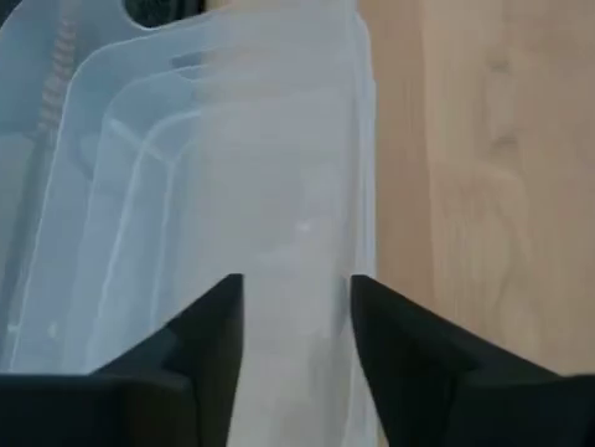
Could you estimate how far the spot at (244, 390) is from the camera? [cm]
21.6 centimetres
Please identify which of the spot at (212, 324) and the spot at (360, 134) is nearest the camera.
the spot at (212, 324)
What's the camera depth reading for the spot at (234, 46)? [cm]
28.1 centimetres
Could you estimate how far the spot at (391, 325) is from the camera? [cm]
8.1 centimetres
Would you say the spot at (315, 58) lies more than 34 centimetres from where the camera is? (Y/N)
N
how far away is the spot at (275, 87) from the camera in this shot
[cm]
26.6 centimetres
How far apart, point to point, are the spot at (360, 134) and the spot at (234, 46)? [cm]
11.6 centimetres
